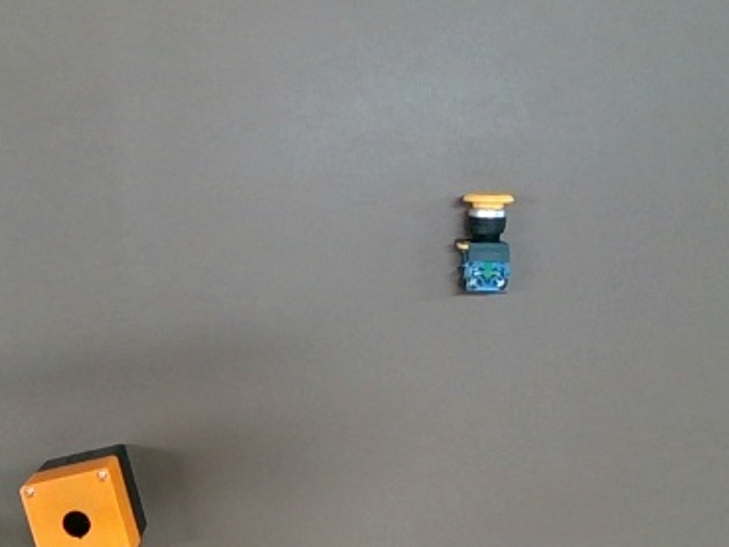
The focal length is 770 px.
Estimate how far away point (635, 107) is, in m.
0.608
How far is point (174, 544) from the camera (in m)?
0.659
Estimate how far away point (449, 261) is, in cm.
62.6
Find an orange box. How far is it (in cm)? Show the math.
Position in the image: (81, 504)
Endpoints: (30, 526), (139, 498)
Size in pixels = √((139 - 30)² + (526 - 498)²) = 113 px
Actual size ≈ 8.6 cm
Depth = focal length · actual size / size in pixels = 770 · 8.6 / 113 = 58.6 cm
